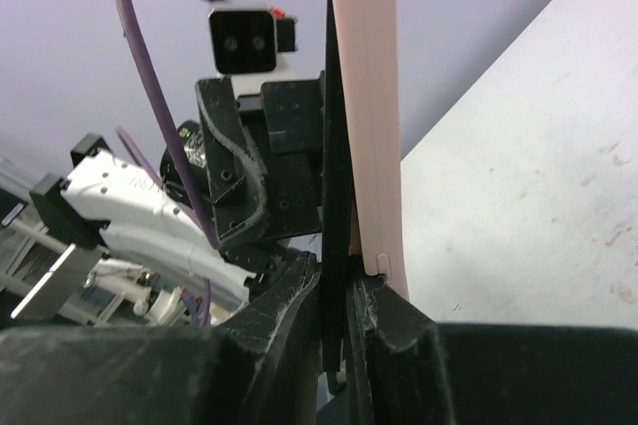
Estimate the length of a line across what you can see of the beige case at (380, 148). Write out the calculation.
Real size ~ 1.2 cm
Opposite edges: (351, 150), (400, 148)
Apparent size = sqrt((400 - 351)**2 + (150 - 148)**2) = 49 px
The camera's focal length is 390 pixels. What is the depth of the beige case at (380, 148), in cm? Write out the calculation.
Depth = focal length * real size / apparent size = 390 * 1.2 / 49 = 9.6 cm
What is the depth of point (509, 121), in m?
0.527
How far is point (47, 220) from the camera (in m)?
0.427
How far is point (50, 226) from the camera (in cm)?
44.1
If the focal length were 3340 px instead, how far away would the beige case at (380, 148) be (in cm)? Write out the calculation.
Depth = focal length * real size / apparent size = 3340 * 1.2 / 49 = 81.8 cm
